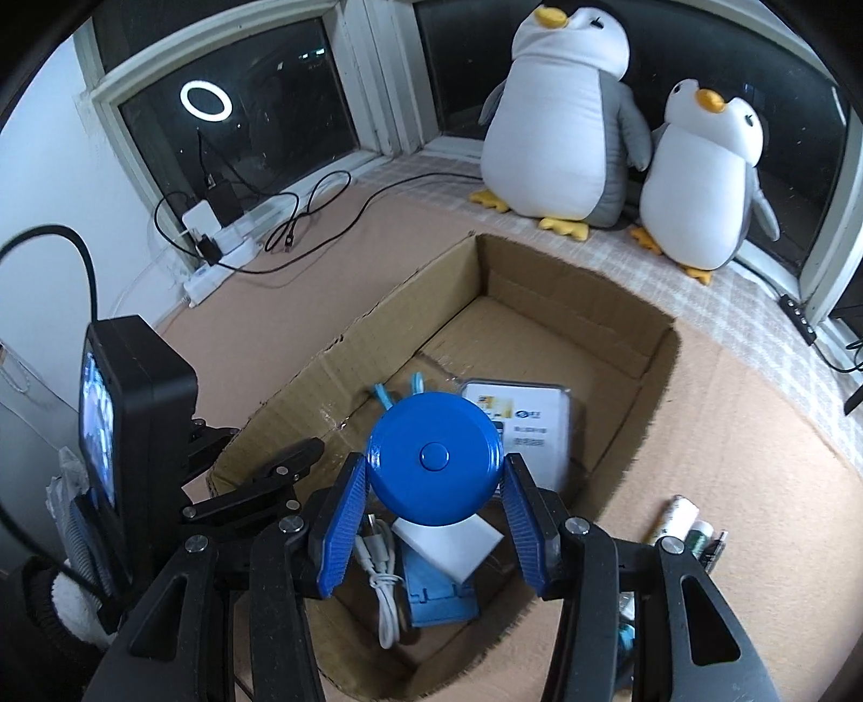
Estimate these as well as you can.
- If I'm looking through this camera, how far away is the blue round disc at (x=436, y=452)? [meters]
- 0.113 m.
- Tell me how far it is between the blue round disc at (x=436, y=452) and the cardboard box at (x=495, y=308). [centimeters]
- 18.1 cm.
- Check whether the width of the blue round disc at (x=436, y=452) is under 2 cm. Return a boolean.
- False
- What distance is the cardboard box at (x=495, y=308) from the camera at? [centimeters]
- 26.7 cm.
